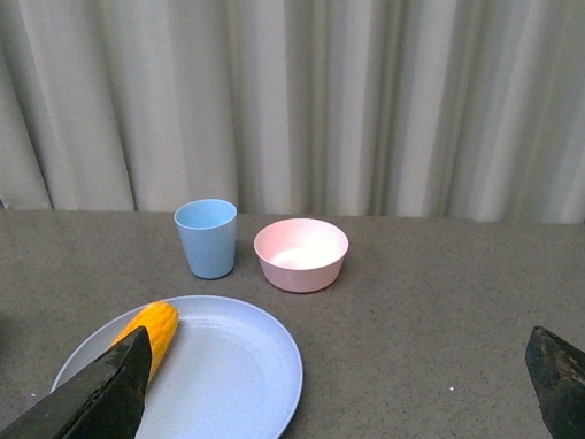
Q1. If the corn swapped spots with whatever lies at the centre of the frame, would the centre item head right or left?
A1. left

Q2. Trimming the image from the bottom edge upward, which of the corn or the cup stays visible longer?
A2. the cup

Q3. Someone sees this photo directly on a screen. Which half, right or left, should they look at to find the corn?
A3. left

